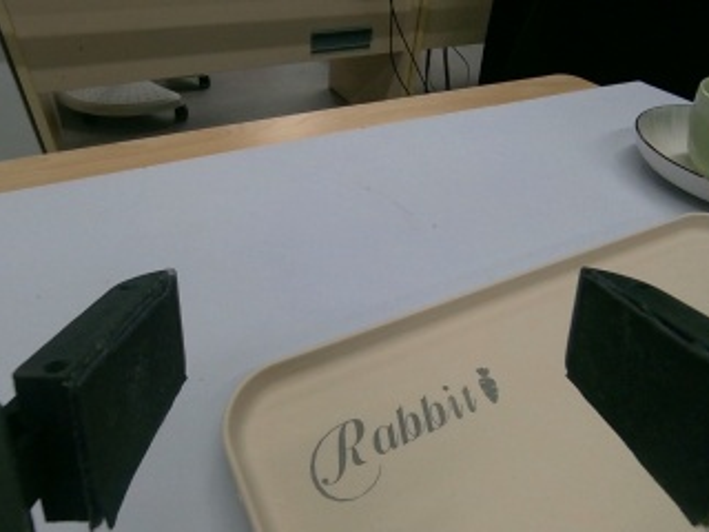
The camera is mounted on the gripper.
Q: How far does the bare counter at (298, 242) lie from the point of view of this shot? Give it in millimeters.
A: Roughly 314 mm from the viewpoint.
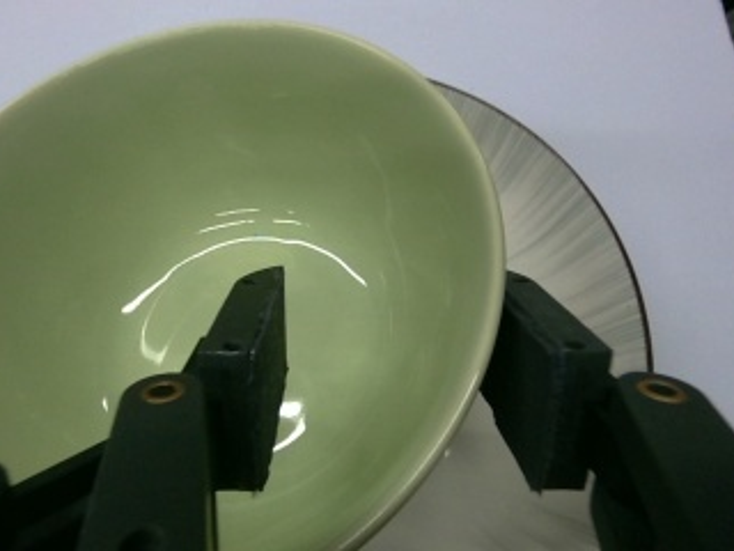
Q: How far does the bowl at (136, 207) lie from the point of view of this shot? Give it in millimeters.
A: Roughly 136 mm from the viewpoint.
